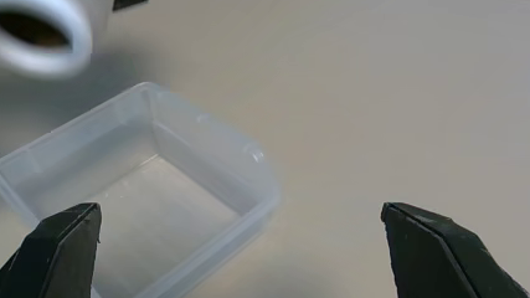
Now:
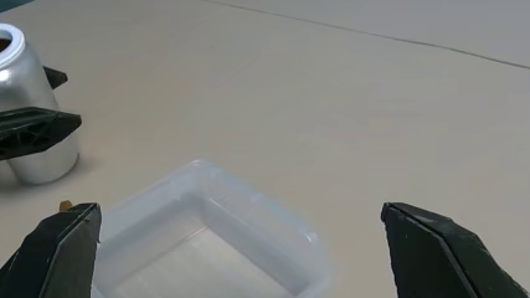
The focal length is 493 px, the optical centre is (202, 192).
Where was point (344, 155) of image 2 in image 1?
[299, 78]
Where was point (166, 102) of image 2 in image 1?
[119, 32]
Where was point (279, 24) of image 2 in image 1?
out of view
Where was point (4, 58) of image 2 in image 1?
moved
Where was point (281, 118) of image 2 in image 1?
[236, 43]
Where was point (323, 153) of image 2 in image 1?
[278, 76]
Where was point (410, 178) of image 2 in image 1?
[365, 97]
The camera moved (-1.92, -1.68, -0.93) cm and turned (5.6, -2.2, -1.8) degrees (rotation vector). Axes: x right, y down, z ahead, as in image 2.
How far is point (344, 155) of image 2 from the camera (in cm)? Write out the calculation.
In image 1: (299, 78)
Lens distortion: small
Corrected for the turn = (299, 78) rotated by (-5.6, 2.2, 1.8) degrees = (320, 130)
Parallax in y = 130 - 155 = -25 px
Pixels from centre = 130 - 192 = -62 px
Depth = (focal length * move down - pixels from centre * move ahead) / parallax = (493 * (-1.68) - (-62) * (-0.93)) / (-25) = (-828.24 - 57.66) / (-25) = -885.9 / (-25) = 35.4 cm
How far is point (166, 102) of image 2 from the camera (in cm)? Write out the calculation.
In image 1: (119, 32)
Lens distortion: small
Corrected for the turn = (119, 32) rotated by (-5.6, 2.2, 1.8) degrees = (144, 82)
Parallax in x = 144 - 166 = -22 px
Pixels from centre = 144 - 202 = -58 px
Depth = (focal length * move right - pixels from centre * move ahead) / parallax = (493 * (-1.92) - (-58) * (-0.93)) / (-22) = (-946.56 - 53.94) / (-22) = -1000.5 / (-22) = 45.5 cm
